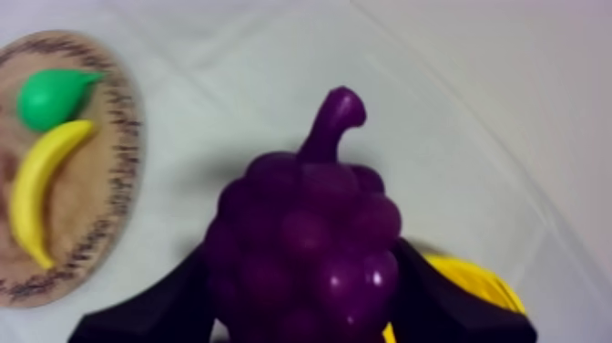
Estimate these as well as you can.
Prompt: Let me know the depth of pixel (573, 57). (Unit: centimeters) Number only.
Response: 31.3

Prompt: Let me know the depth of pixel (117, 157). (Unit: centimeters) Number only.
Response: 29.2

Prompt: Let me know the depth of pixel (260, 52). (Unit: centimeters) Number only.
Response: 35.0

